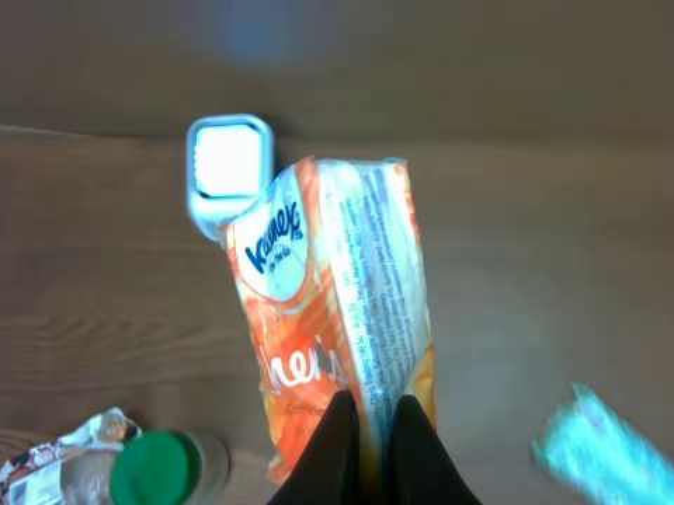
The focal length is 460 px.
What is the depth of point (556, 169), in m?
0.533
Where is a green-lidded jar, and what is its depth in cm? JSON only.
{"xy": [170, 470], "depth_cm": 36.9}
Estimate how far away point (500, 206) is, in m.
0.522
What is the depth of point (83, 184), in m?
0.600
